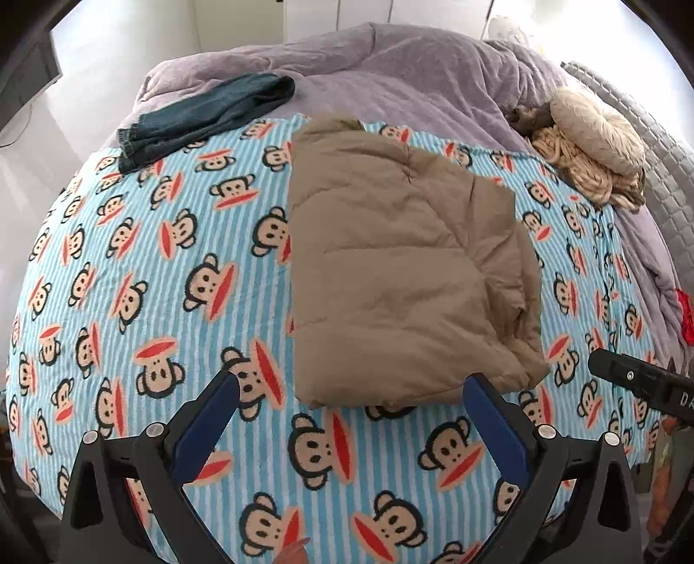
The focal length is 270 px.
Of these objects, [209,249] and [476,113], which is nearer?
[209,249]

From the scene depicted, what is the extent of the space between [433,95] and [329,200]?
27.54 inches

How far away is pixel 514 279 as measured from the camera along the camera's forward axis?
0.794 ft

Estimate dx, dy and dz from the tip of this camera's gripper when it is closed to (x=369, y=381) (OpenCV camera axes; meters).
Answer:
(0.016, 0.030, 0.065)

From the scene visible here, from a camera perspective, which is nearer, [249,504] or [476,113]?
[249,504]

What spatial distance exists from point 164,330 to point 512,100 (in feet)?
3.528

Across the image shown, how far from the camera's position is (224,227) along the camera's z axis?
0.340 metres

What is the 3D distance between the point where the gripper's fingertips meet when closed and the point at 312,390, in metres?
0.095

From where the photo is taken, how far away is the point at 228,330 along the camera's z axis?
288mm

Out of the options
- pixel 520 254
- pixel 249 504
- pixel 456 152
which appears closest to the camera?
pixel 249 504

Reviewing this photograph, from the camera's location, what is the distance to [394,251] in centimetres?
22.5

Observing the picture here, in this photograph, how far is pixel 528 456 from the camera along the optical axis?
0.186 ft

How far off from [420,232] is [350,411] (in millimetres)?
195

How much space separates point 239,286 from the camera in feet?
1.019

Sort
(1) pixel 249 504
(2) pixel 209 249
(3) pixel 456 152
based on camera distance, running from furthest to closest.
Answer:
1. (3) pixel 456 152
2. (2) pixel 209 249
3. (1) pixel 249 504

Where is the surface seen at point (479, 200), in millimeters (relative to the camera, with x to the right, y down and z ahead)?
(142, -105, 254)

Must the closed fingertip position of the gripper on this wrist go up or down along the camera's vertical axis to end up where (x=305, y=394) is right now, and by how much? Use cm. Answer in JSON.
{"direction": "down", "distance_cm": 4.8}

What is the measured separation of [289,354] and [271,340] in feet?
0.088

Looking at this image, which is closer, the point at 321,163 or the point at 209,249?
the point at 321,163

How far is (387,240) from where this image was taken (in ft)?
0.749

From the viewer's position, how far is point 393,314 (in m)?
0.206

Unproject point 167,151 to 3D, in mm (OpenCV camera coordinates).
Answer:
(-383, -305, 405)

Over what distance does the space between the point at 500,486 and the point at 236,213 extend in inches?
20.16

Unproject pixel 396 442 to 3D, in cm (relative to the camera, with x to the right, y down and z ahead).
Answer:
(5.1, 15.8, 25.4)

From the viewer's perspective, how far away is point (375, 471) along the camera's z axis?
0.778 feet

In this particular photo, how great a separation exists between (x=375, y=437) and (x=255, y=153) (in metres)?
0.481

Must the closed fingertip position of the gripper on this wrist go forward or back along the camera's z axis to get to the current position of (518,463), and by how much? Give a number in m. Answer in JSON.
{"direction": "back", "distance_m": 0.071}
